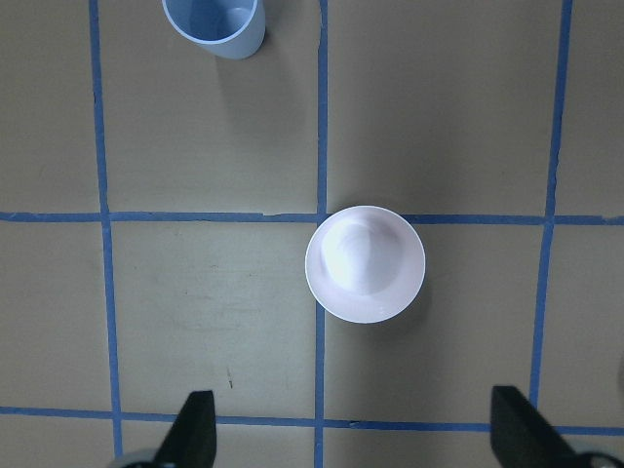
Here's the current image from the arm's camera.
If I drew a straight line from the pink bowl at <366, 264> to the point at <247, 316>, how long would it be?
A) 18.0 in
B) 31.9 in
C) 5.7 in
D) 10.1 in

C

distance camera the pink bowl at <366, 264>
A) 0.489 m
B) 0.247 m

A

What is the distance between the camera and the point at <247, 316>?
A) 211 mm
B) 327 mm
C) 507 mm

C

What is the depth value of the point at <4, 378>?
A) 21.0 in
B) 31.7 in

A

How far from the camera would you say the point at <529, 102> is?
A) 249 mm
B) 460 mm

B

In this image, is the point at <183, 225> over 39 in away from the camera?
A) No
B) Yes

A

